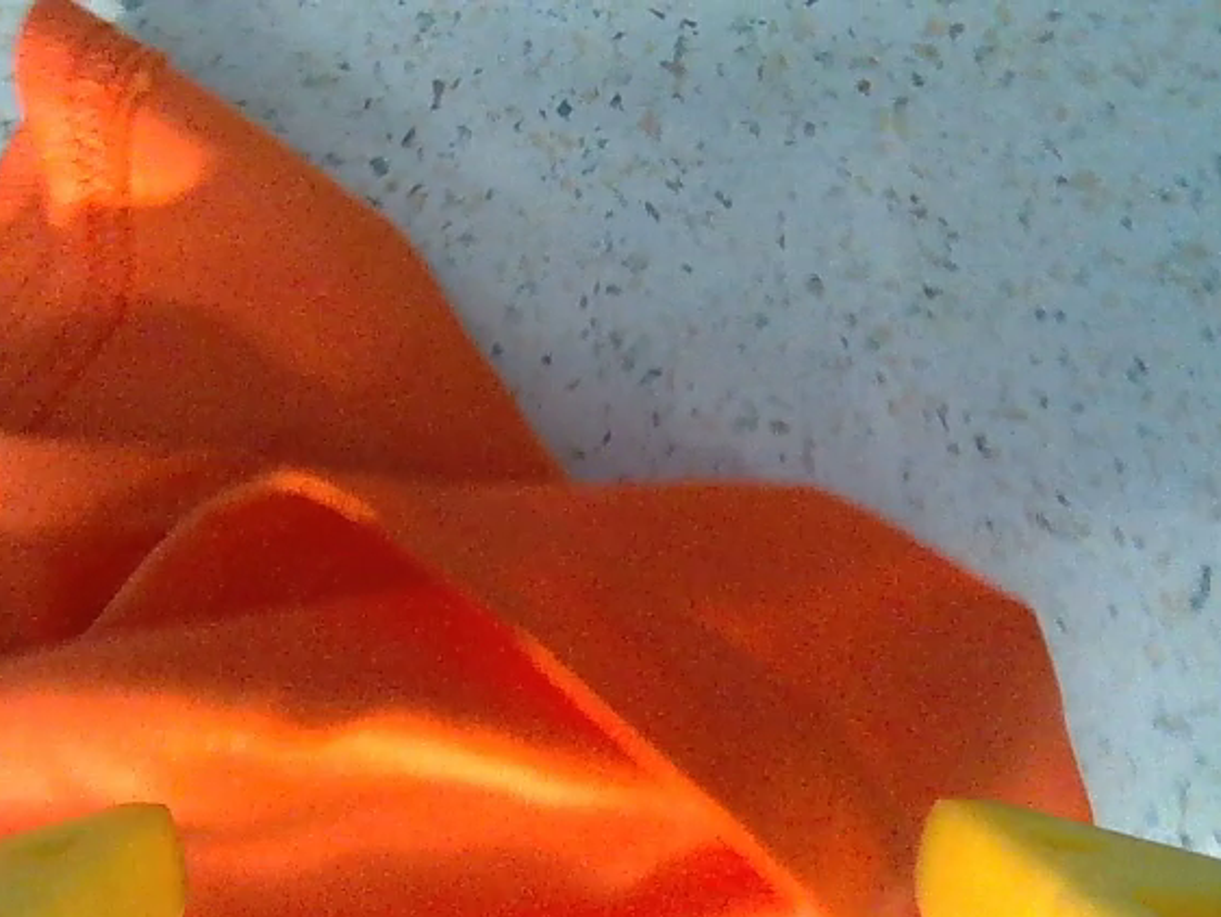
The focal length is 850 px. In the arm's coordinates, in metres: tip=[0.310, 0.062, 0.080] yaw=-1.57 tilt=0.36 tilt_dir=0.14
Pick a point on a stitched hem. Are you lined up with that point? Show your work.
Stitched hem: pixel (77, 155)
Where the gripper would land: (564, 679)
Gap right in the image ≈ -0.076 m
Gap up in the image ≈ 0.089 m
Image right, in the arm's axes = (cos(yaw), sin(yaw)) = (cos(-1.57), sin(-1.57)) = (0.001, -1.000)
Image up, in the arm's axes = (-sin(yaw), cos(yaw)) = (1.000, 0.001)
Move = gap right · image right + gap up · image up = -0.076 · (0.001, -1.000) + 0.089 · (1.000, 0.001) = (0.089, 0.076) m
Target = tip + move = (0.310, 0.062) + (0.089, 0.076) = (0.399, 0.138) m
Distance to move = √(0.089² + 0.076²) = 0.117 m
Lined up (within 0.02 m)? 0.117 ≥ 0.02, so no
